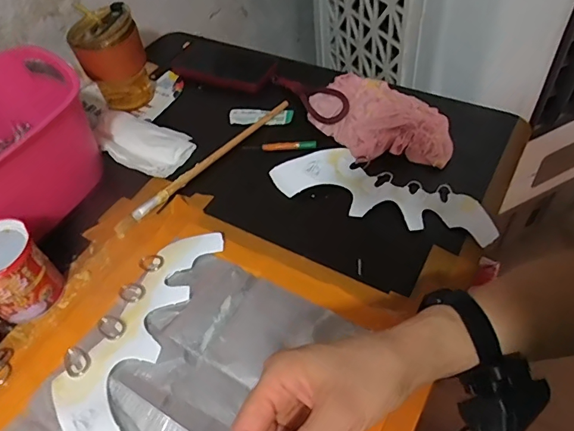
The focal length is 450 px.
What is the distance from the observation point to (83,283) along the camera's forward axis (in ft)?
1.502

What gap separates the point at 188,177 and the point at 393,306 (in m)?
0.277

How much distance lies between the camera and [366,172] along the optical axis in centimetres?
52.0

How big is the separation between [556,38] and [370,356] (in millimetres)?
617

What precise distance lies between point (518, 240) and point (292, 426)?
104.8 centimetres

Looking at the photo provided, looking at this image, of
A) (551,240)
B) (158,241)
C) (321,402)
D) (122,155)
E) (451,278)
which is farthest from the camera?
(551,240)

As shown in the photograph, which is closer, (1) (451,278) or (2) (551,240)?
(1) (451,278)

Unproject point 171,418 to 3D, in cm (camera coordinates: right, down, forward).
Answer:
(-9.2, 16.1, 35.8)

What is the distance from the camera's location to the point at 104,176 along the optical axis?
54.4cm

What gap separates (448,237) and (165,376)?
0.300m

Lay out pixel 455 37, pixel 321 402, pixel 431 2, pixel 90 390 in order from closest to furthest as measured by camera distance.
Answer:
1. pixel 321 402
2. pixel 90 390
3. pixel 431 2
4. pixel 455 37

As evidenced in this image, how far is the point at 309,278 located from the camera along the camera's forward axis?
44.0 centimetres

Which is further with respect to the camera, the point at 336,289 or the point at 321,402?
the point at 336,289

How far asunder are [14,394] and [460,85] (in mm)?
764

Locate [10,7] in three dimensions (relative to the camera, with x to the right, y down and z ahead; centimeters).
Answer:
(-33.5, -25.2, 54.5)

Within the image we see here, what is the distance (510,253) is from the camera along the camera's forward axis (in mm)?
1182

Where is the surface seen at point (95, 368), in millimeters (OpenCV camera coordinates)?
(-166, 133, 390)

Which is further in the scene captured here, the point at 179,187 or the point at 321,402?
the point at 179,187

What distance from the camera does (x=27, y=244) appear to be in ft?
1.328

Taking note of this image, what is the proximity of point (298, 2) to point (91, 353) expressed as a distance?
0.796 meters

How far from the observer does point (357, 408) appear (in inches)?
10.25

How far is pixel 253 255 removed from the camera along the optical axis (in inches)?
18.27

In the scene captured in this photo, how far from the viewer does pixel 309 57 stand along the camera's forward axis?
3.332 ft
